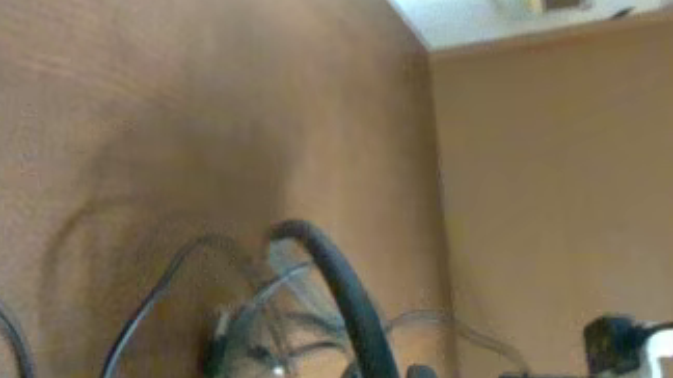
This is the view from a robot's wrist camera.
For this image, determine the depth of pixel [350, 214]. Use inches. around 25.0 inches
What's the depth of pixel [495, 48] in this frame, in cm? around 106.0 centimeters
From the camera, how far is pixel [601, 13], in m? around 0.967 meters
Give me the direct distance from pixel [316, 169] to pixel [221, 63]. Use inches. around 6.2 inches
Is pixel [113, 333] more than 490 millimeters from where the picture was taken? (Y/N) N
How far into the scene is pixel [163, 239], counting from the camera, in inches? around 14.3 inches
